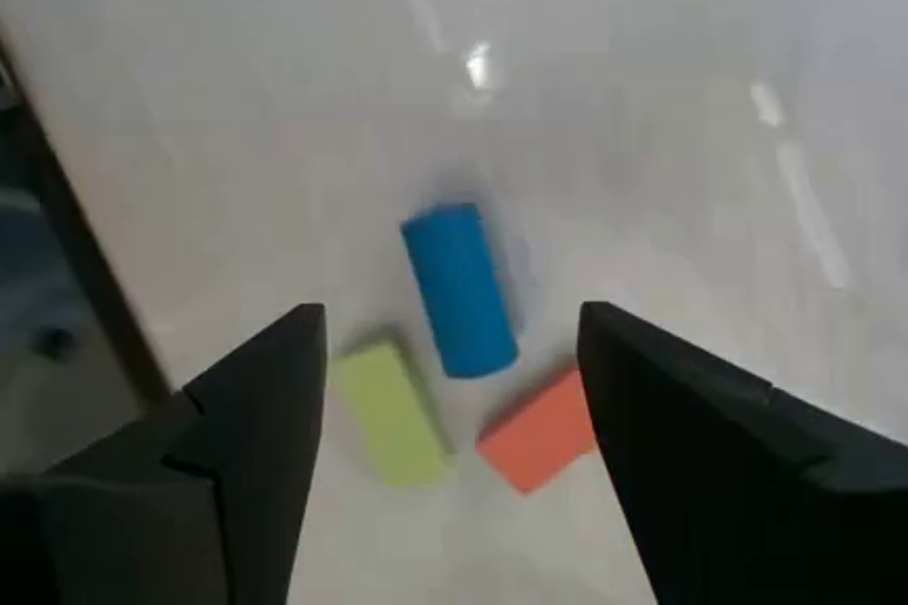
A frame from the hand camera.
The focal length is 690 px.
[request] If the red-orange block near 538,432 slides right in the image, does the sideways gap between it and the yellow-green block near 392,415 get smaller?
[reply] no
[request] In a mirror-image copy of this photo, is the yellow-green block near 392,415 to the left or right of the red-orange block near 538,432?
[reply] right
